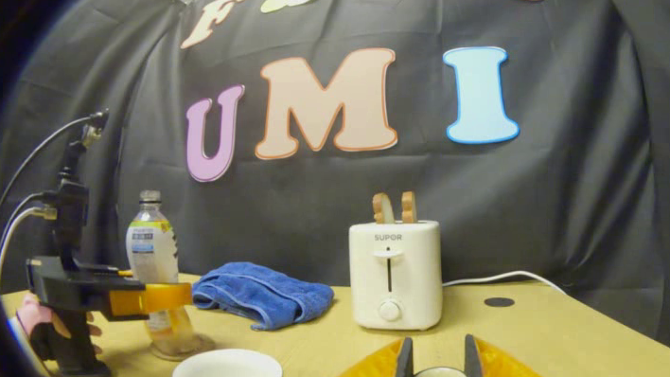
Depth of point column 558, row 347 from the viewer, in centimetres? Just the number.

24

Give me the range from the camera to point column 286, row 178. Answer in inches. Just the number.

31

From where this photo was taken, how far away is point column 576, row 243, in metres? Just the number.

0.48

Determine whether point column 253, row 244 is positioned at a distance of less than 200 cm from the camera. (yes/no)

yes

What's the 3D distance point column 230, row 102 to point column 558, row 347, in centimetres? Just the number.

100

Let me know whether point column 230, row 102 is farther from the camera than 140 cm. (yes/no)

no

